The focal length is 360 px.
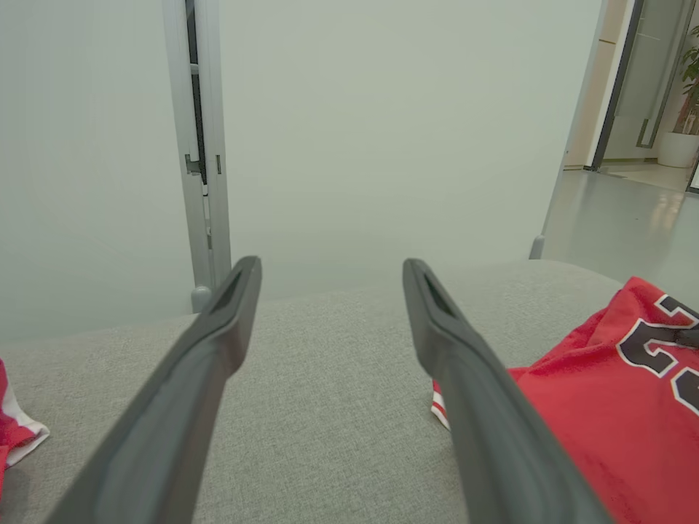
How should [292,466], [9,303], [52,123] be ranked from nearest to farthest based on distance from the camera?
[292,466] < [52,123] < [9,303]

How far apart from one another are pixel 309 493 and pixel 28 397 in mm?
241

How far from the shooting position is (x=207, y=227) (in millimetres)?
674

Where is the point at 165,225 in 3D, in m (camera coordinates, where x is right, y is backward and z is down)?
(-0.343, -0.633, -0.069)

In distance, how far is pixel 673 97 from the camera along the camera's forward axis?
3675 millimetres

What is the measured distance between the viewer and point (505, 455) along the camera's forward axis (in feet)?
0.198

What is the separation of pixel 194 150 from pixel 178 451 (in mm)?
650

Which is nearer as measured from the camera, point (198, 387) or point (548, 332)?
point (198, 387)

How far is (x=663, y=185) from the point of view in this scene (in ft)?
11.884

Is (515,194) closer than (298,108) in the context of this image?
No

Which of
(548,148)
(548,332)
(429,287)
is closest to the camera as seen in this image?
(429,287)

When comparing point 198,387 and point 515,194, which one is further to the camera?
point 515,194

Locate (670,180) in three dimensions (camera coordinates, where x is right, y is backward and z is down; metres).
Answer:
(3.337, -3.826, -0.853)

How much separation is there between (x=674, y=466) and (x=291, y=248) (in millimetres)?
652

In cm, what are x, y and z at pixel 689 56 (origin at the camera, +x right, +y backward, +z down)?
(330.1, -345.7, -199.1)

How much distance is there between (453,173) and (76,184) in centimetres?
79.6

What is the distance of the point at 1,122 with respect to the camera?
462 millimetres

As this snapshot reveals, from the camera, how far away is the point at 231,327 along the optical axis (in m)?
0.078

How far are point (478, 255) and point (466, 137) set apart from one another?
348 millimetres

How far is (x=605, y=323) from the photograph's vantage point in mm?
307

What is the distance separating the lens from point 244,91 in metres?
0.606

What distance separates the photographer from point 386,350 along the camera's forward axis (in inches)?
14.07

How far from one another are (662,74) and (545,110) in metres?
3.950
